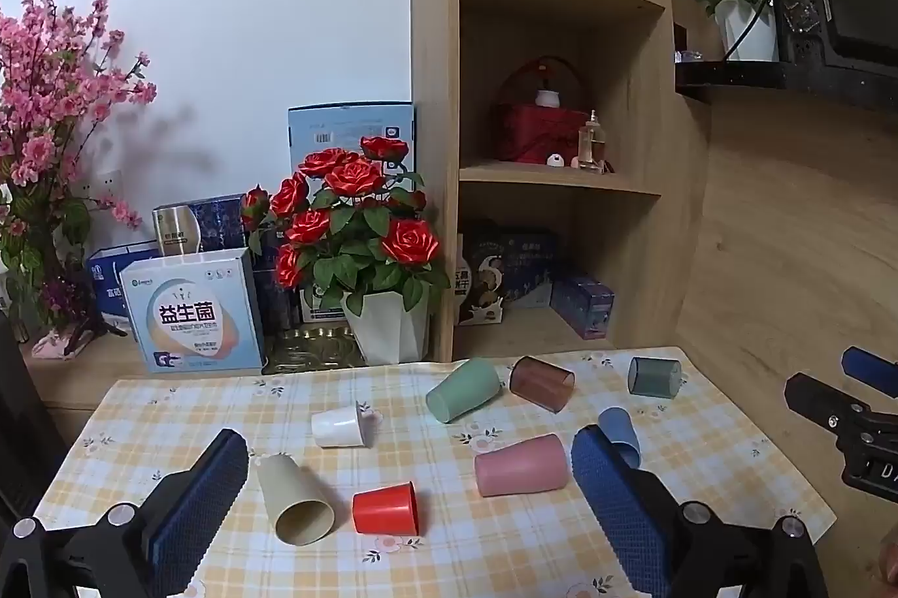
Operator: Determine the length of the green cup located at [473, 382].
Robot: around 4.6 in
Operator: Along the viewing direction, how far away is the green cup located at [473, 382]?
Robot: around 23.4 in
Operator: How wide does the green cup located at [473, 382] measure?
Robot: around 2.5 in
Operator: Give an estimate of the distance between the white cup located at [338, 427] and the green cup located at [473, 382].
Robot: around 8.3 in
